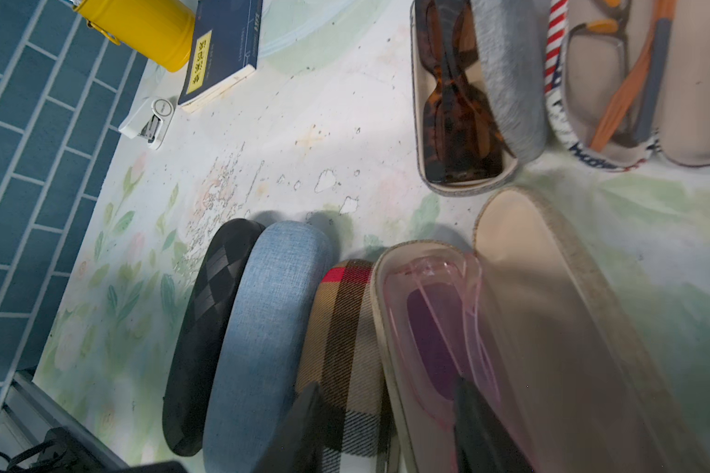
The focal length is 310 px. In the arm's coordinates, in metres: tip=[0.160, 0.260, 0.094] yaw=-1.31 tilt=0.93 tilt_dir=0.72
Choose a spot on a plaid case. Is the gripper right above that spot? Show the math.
Plaid case: pixel (341, 358)
Where the gripper would land: (473, 370)
Gap right in the picture ~ -0.060 m
Gap up in the picture ~ 0.005 m
Picture right, in the arm's axes = (cos(yaw), sin(yaw)) = (cos(-1.31), sin(-1.31)) = (0.258, -0.966)
Picture up, in the arm's axes = (-sin(yaw), cos(yaw)) = (0.966, 0.258)
Move = gap right * picture right + gap up * picture up = -0.060 * (0.258, -0.966) + 0.005 * (0.966, 0.258) = (-0.011, 0.059) m
Goal = tip + move = (0.160, 0.260) + (-0.011, 0.059) = (0.149, 0.319) m
Distance to move = sqrt((-0.011)**2 + 0.059**2) = 0.060 m
Lined up (within 0.02 m)? 0.060 >= 0.02, so no
